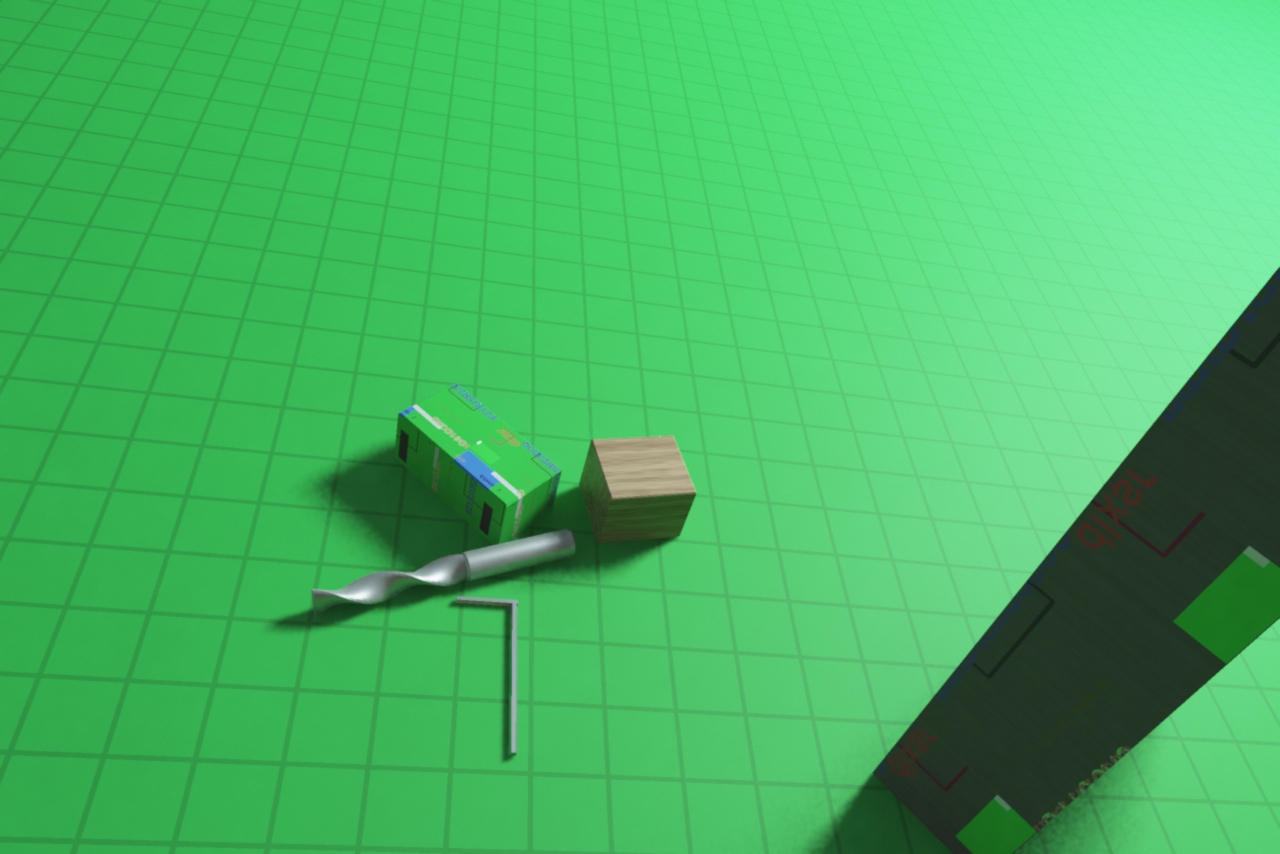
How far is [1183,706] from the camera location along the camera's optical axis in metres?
0.470

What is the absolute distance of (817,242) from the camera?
26.83 inches

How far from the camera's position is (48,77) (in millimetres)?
617

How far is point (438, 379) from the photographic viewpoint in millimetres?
511

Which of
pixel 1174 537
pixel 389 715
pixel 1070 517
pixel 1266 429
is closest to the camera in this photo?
pixel 1266 429

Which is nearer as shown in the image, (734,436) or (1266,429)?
(1266,429)

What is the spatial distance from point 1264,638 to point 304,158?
585 millimetres

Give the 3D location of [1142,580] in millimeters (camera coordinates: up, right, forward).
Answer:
(-43, 142, 293)

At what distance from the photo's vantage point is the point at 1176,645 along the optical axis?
292 millimetres

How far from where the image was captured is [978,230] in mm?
743

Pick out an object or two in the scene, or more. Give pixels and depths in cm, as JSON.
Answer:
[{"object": "hex key", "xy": [513, 659], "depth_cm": 40.6}, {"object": "block", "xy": [636, 488], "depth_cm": 44.6}]

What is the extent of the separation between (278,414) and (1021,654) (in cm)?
32.9

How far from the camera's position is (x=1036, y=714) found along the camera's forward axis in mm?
338

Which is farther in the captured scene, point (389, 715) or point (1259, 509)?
point (389, 715)

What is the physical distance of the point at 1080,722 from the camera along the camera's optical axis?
32.6 centimetres

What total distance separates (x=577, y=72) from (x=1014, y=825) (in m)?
0.605

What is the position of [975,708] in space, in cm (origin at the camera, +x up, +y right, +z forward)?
(-9.7, 11.6, 35.6)

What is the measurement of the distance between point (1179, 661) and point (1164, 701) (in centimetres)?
1.6
